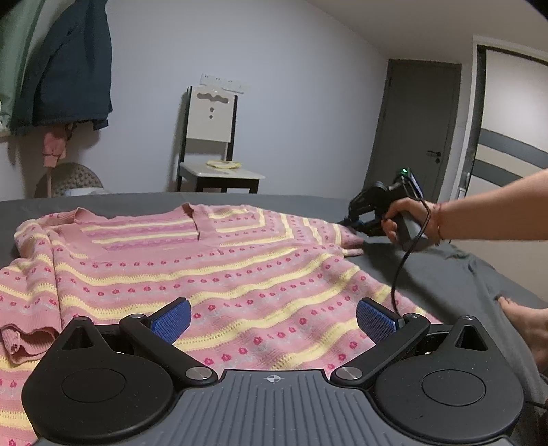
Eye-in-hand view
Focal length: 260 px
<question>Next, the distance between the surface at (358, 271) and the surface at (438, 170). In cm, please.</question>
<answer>253.0 cm</answer>
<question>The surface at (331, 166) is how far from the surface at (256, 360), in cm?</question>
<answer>245.0 cm</answer>
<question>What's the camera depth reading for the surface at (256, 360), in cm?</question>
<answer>18.7 cm</answer>
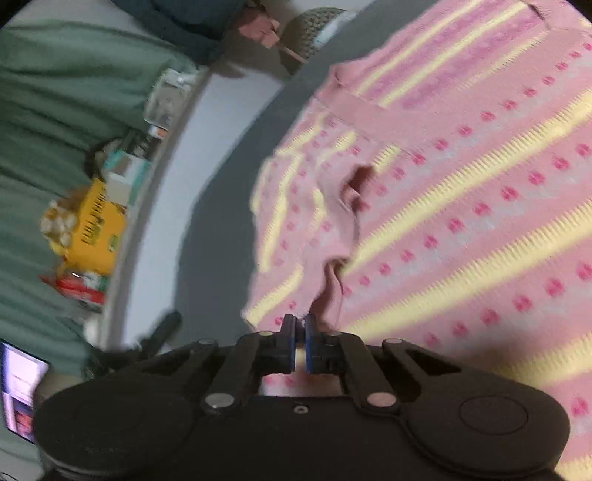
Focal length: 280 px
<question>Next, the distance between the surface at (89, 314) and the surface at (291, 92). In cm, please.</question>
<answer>107.4 cm</answer>
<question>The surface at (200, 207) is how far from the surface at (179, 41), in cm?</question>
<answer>82.2 cm</answer>
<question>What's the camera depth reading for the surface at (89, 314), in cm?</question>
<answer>84.2 cm</answer>
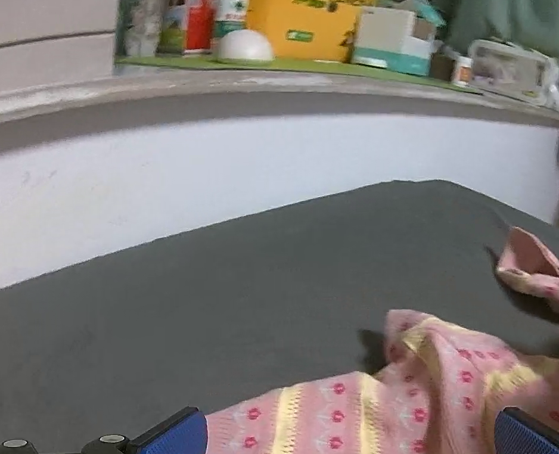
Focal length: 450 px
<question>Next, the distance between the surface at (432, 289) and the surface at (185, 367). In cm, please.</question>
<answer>22.7 cm</answer>
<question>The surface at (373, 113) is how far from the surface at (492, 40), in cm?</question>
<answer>85.4 cm</answer>
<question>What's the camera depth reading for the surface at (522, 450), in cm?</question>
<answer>10.1 cm</answer>
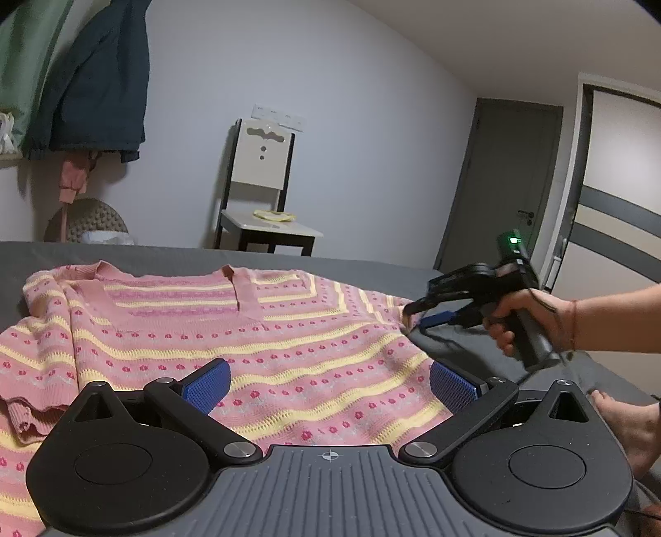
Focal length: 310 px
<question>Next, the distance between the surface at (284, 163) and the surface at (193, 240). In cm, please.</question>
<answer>68.3 cm</answer>
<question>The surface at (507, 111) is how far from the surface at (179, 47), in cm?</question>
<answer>280.3 cm</answer>
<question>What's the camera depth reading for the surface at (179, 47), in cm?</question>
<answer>108.8 cm</answer>
